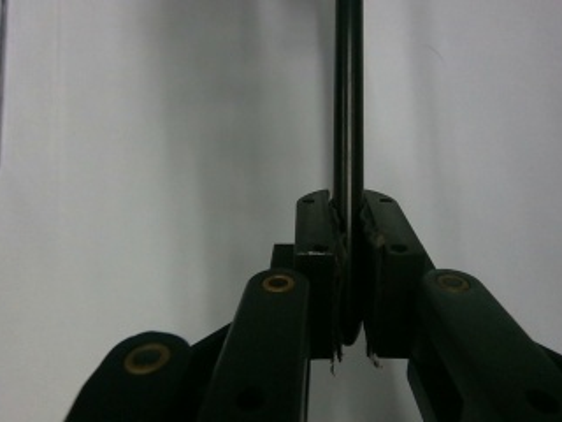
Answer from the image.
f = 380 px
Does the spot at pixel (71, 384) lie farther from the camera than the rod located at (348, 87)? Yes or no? yes
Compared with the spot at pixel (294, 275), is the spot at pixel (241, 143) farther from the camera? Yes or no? yes
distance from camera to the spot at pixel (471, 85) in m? 0.130
